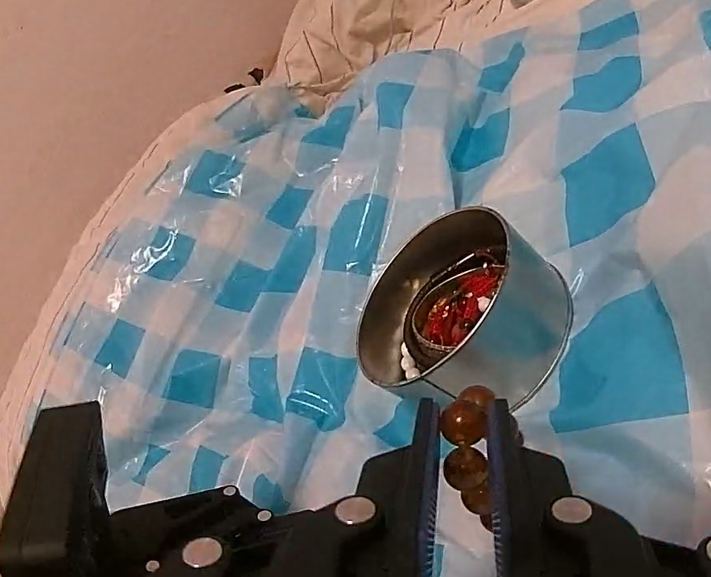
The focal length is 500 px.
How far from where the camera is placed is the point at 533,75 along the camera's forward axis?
13.98 inches

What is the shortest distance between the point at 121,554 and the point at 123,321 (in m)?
0.356

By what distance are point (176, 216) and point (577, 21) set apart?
0.463 metres

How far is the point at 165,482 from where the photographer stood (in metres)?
0.372

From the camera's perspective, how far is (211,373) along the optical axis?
0.440 metres

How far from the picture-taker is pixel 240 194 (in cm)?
54.4

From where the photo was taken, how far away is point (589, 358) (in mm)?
180

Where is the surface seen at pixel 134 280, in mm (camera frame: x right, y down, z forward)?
(-245, -10, 506)

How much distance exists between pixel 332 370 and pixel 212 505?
13.3 cm

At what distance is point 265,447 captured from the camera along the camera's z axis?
324mm

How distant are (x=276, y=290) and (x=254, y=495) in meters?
0.180

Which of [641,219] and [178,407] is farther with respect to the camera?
[178,407]

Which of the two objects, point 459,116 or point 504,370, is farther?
point 459,116

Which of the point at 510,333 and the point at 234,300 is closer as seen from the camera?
the point at 510,333

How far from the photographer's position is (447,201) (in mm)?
312

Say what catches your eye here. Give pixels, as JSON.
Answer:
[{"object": "tin", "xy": [468, 310]}, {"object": "bracelet", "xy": [464, 439]}]

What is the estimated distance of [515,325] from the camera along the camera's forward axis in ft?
0.634

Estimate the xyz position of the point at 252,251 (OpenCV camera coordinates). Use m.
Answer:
(-0.110, -0.039, 0.517)
